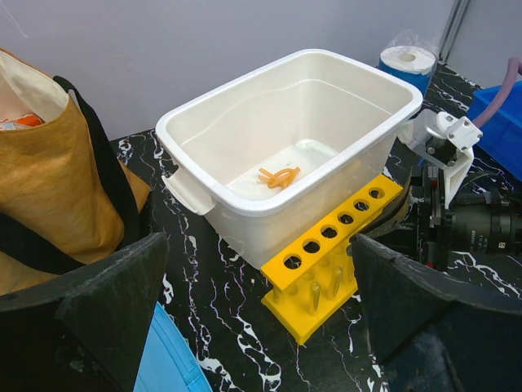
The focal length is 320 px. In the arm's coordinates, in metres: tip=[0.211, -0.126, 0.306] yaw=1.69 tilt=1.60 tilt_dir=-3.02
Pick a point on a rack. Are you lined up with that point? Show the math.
Rack: pixel (334, 245)
Where the gripper would land if lowered straight down: (275, 385)
Gap right in the picture ≈ 0.077 m
Gap up in the picture ≈ 0.133 m
Picture right, in the arm's axes = (cos(yaw), sin(yaw)) = (cos(1.69), sin(1.69)) = (-0.119, 0.993)
Picture up, in the arm's axes = (-sin(yaw), cos(yaw)) = (-0.993, -0.119)
Move = gap right × picture right + gap up × picture up = 0.077 × (-0.119, 0.993) + 0.133 × (-0.993, -0.119) = (-0.141, 0.061) m
Target = tip + move = (0.211, -0.126) + (-0.141, 0.061) = (0.070, -0.065) m
Distance to move = √((-0.141)² + 0.061²) = 0.154 m
Lined up (within 0.02 m)? 0.154 ≥ 0.02, so no
